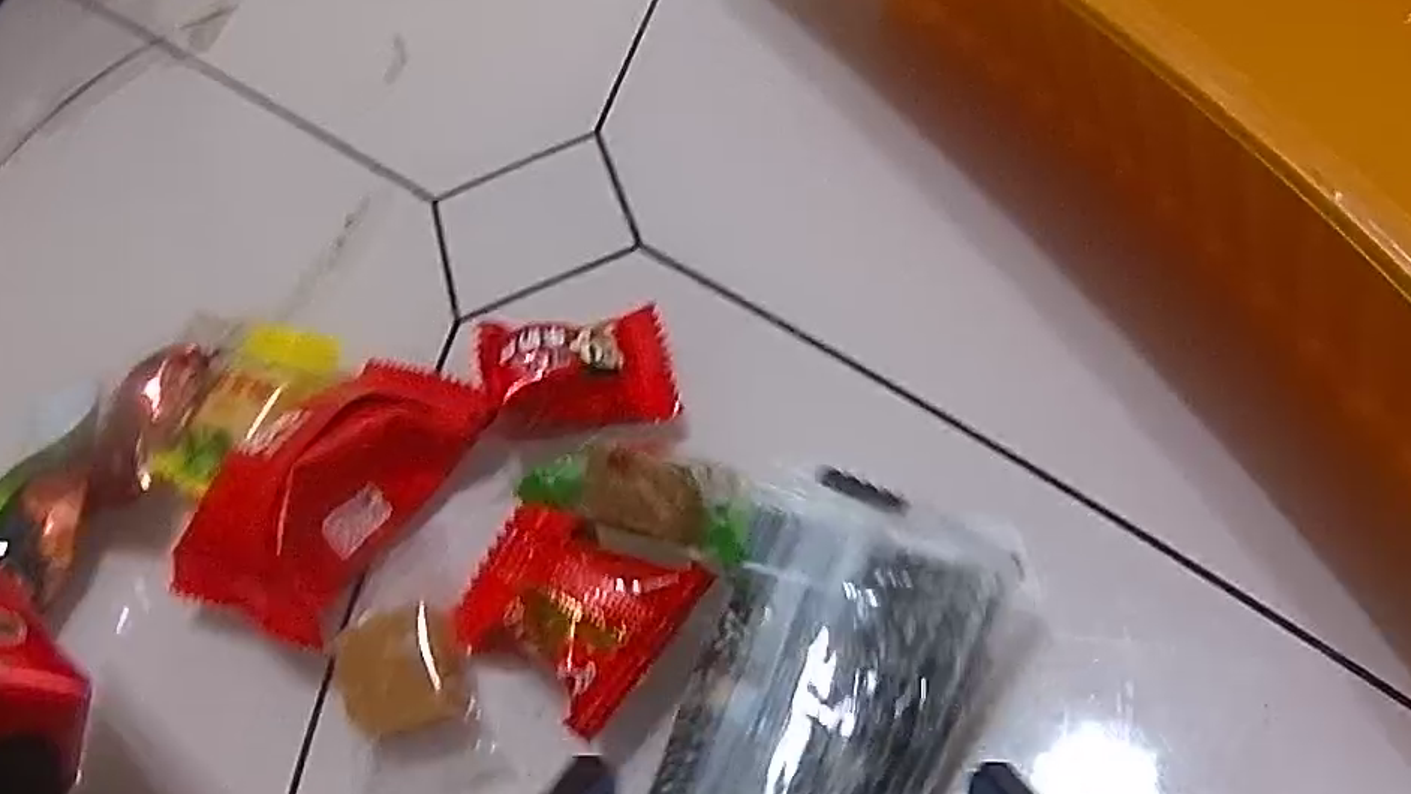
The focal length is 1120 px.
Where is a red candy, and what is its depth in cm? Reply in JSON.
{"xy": [548, 378], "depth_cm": 20.6}
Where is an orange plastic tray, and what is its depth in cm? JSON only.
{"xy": [1380, 12], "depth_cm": 25.0}
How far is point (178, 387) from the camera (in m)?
0.235
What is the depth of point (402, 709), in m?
0.186
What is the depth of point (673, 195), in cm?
25.4
